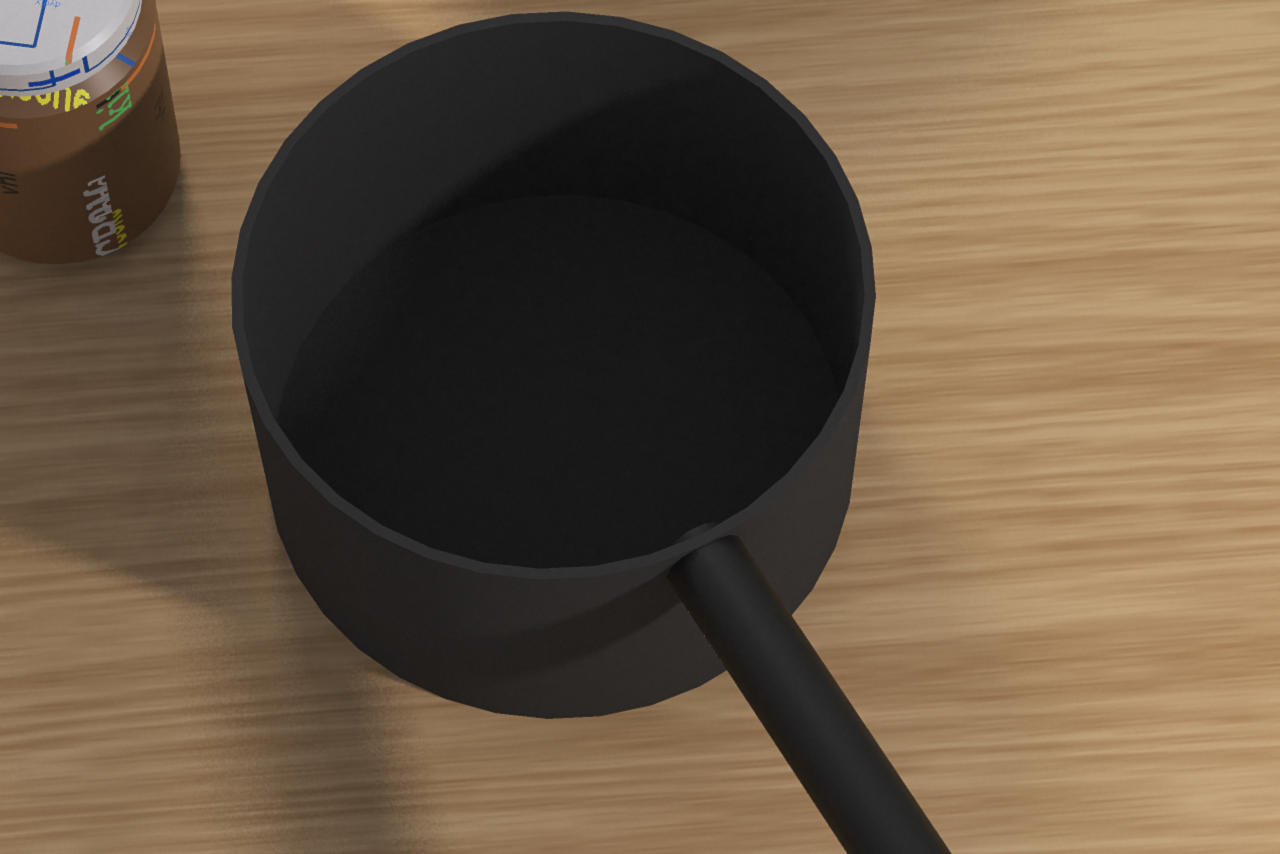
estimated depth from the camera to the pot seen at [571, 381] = 4.7 ft.
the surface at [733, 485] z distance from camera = 4.7 ft.
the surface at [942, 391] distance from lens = 4.7 ft.
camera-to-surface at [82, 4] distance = 4.5 ft.
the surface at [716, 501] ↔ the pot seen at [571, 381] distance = 0.2 ft.
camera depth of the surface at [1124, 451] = 4.7 ft.
